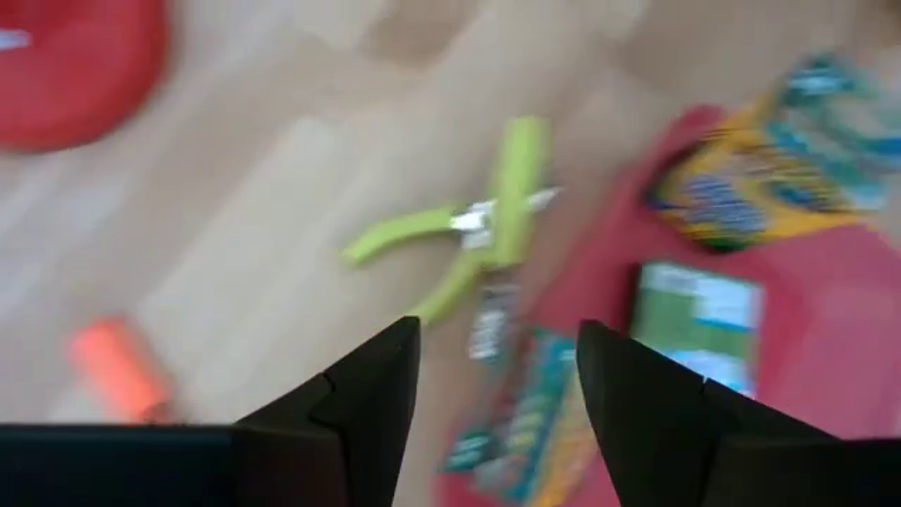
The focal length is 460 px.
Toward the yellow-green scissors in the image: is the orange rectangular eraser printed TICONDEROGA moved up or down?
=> up
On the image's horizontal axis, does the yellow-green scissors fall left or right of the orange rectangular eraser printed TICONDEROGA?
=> right
